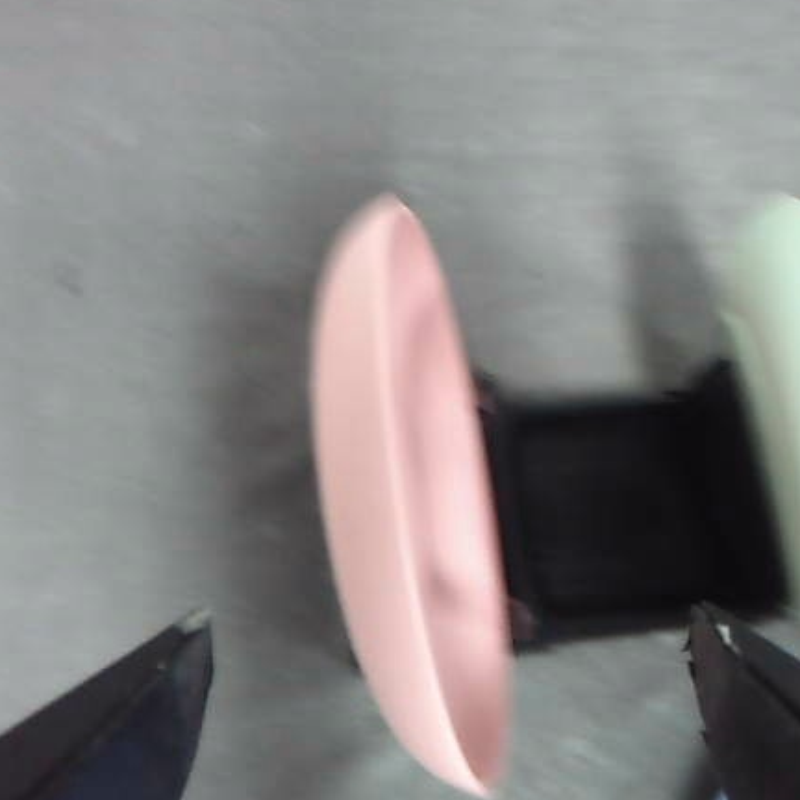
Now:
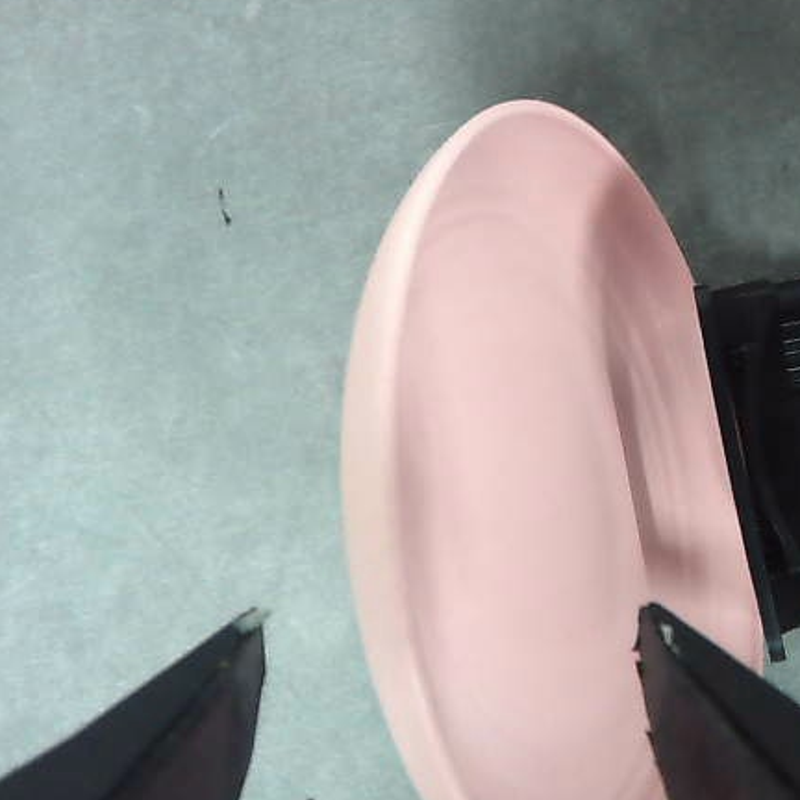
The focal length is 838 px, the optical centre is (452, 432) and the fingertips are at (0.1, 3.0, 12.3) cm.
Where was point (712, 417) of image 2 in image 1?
[489, 487]
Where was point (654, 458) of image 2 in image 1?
[445, 509]
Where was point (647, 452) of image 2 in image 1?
[440, 504]
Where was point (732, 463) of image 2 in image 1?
[502, 520]
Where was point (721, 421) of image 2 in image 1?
[495, 491]
